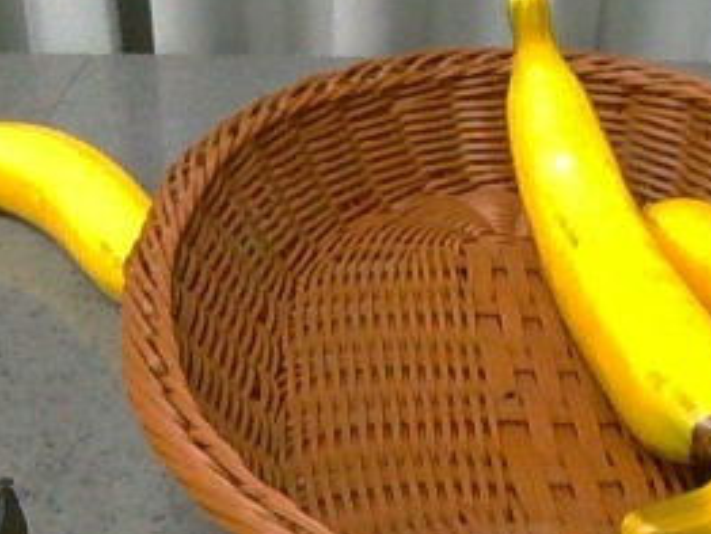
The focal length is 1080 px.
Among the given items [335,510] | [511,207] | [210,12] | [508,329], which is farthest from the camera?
[210,12]

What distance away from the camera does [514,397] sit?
13.70 inches

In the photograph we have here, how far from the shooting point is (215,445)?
24.3cm

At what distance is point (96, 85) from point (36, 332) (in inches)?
10.26

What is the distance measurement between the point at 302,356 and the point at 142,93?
30.2 centimetres

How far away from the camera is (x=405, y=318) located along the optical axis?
0.383 m

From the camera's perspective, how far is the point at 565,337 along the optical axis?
0.376m

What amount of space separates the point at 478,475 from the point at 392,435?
3.0 centimetres

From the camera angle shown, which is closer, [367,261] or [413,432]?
[413,432]

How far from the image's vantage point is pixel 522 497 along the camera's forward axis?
0.309m

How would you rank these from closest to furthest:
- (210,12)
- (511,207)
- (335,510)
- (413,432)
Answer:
(335,510)
(413,432)
(511,207)
(210,12)

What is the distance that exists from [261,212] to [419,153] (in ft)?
0.308

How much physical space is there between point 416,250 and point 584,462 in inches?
4.98

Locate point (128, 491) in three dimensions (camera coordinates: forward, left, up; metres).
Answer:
(0.325, 0.068, -0.068)

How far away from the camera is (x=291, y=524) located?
222 mm

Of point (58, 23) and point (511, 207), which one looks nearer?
point (511, 207)

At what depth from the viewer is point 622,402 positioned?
0.320m

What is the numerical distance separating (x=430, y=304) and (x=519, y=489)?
9.6 cm

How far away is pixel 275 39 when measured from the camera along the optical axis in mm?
688

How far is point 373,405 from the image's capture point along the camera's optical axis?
341mm

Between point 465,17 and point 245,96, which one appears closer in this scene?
point 245,96

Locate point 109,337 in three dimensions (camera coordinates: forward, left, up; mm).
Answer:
(395, 90, -26)

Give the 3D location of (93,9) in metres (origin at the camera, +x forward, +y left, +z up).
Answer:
(0.663, 0.162, 0.159)
